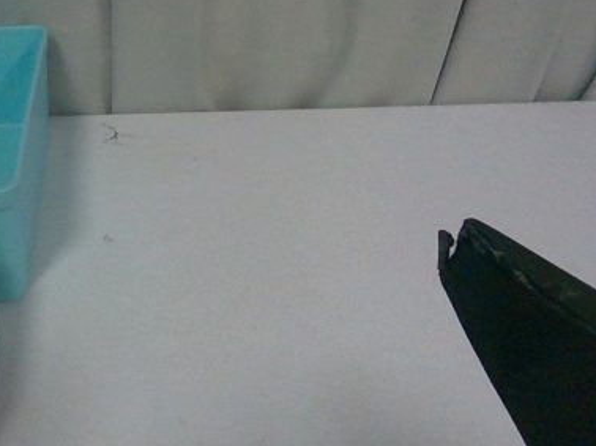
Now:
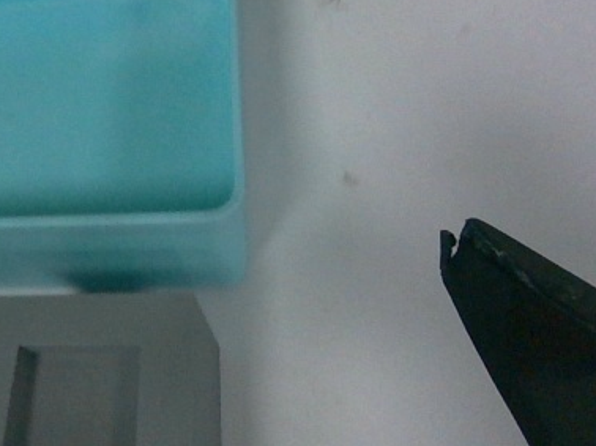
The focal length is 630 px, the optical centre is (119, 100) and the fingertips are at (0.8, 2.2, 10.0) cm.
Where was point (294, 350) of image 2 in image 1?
[53, 339]
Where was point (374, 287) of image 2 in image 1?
[116, 301]
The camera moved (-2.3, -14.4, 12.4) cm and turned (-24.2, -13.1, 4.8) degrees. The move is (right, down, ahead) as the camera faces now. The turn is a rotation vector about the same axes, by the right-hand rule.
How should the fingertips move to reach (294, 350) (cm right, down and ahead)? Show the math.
Same point in image 1: (53, 339)
Lens distortion: small
Without the rotation = (53, 339) rotated by (24.2, 13.1, -4.8) degrees = (207, 60)
Disparity in y = 60 − 350 = -290 px
Pixels from centre = 60 − 100 = -40 px
Depth = (focal length × move down − pixels from centre × move ahead) / disparity = (630 × (-14.4) − (-40) × 12.4) / (-290) = (-9072 − (-496)) / (-290) = -8576 / (-290) = 29.6 cm
Right of the camera ≈ 8.3 cm
Down from the camera ≈ 11.9 cm
Offset = (right, down, depth) − fingertips = (8.3, 11.9, 29.6) − (0.8, 2.2, 10.0) = (7.5, 9.7, 19.6) cm
Between the fingers? no
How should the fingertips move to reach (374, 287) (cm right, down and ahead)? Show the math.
Same point in image 1: (116, 301)
Lens distortion: small
Without the rotation = (116, 301) rotated by (24.2, 13.1, -4.8) degrees = (267, 22)
Disparity in y = 22 − 287 = -265 px
Pixels from centre = 22 − 100 = -78 px
Depth = (focal length × move down − pixels from centre × move ahead) / disparity = (630 × (-14.4) − (-78) × 12.4) / (-265) = (-9072 − (-967.2)) / (-265) = -8104.8 / (-265) = 30.6 cm
Right of the camera ≈ 12.5 cm
Down from the camera ≈ 9.2 cm
Offset = (right, down, depth) − fingertips = (12.5, 9.2, 30.6) − (0.8, 2.2, 10.0) = (11.7, 7.0, 20.6) cm
Between the fingers? no
